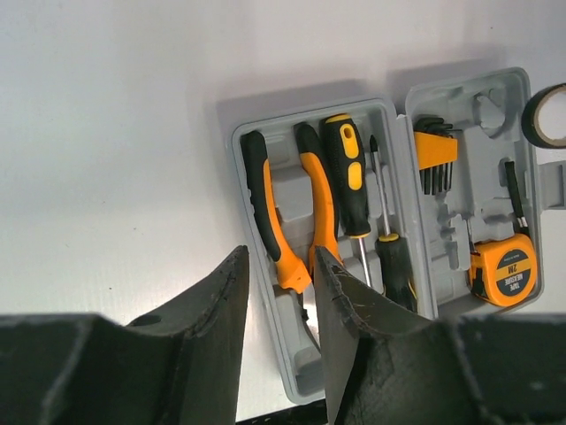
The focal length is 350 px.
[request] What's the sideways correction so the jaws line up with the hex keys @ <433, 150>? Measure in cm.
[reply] Right: 11.6 cm
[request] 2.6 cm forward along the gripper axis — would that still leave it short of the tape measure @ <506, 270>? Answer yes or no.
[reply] Yes
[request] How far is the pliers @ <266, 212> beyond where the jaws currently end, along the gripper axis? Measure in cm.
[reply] 5.6 cm
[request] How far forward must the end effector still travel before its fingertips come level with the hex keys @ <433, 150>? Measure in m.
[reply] 0.122 m
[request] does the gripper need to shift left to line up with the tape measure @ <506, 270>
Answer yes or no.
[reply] No
